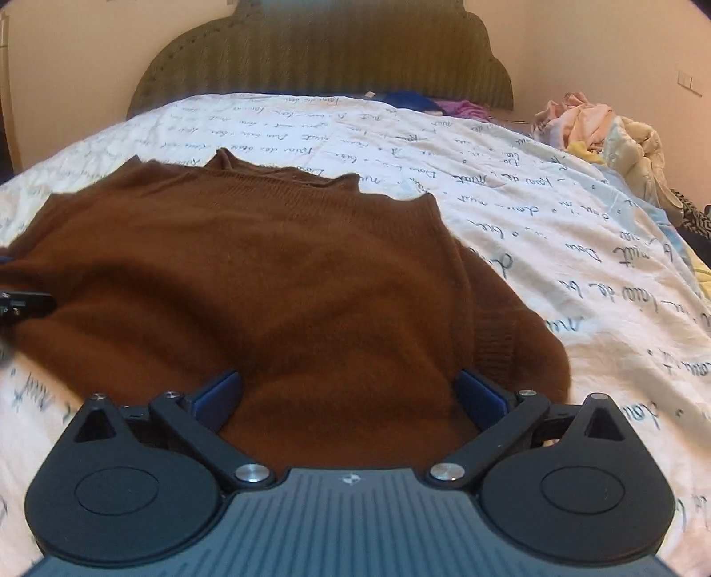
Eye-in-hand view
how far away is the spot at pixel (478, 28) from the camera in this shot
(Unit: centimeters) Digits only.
127.5
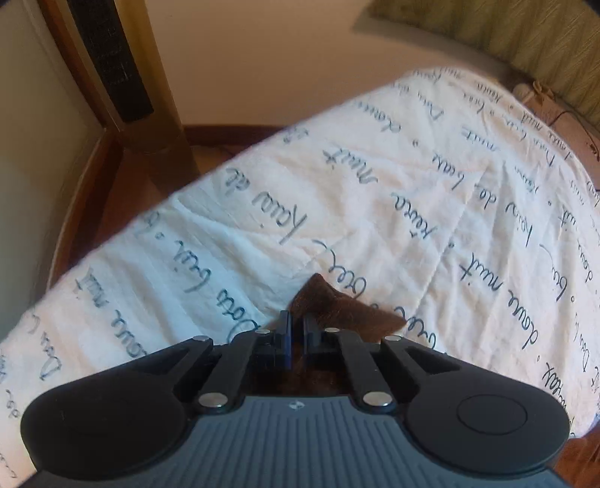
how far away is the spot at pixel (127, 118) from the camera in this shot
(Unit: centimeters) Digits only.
41.7
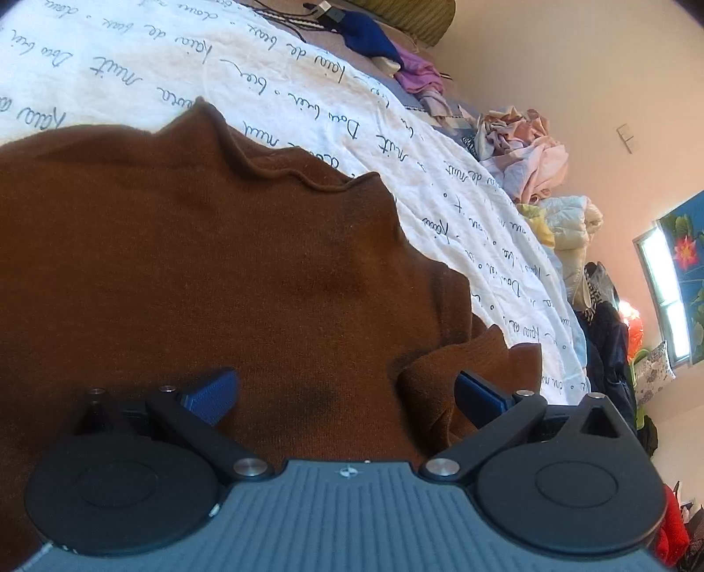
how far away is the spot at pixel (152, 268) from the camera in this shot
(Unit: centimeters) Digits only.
14.0
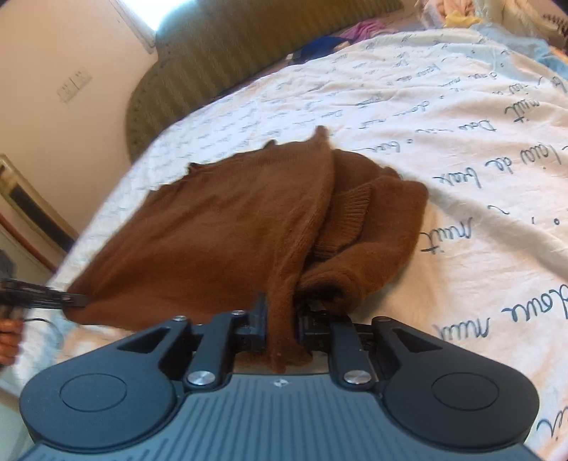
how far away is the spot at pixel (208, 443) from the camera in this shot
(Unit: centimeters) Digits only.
3.7
